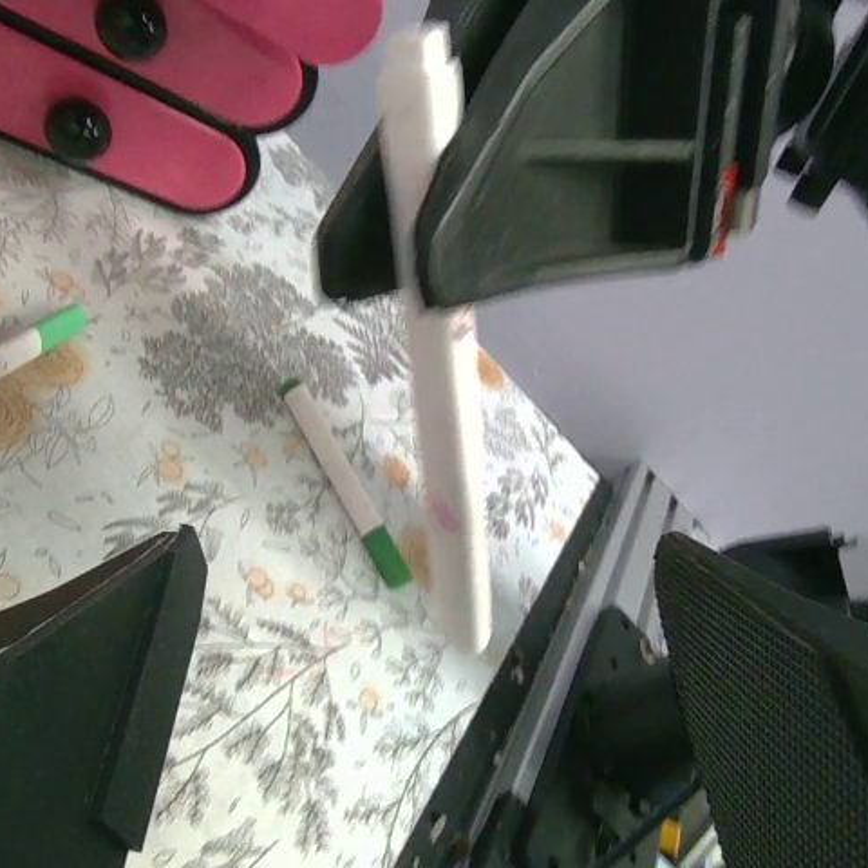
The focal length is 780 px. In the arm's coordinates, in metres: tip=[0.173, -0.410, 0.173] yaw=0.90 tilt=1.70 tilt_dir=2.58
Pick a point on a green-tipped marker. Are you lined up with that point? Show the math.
Green-tipped marker: pixel (364, 514)
Where the gripper would land if lowered vertically: (82, 824)
Error right in the picture ≈ 0.079 m
Error up in the picture ≈ 0.170 m
Picture right, in the arm's axes = (cos(yaw), sin(yaw)) = (cos(0.90), sin(0.90)) = (0.622, 0.783)
Picture up, in the arm's axes = (-sin(yaw), cos(yaw)) = (-0.783, 0.622)
Move = error right * picture right + error up * picture up = 0.079 * (0.622, 0.783) + 0.170 * (-0.783, 0.622) = (-0.084, 0.168) m
Goal = tip + move = (0.173, -0.410) + (-0.084, 0.168) = (0.089, -0.242) m
Length of the move = sqrt((-0.084)^2 + 0.168^2) = 0.188 m
Lined up (within 0.02 m)? 0.188 >= 0.02, so no
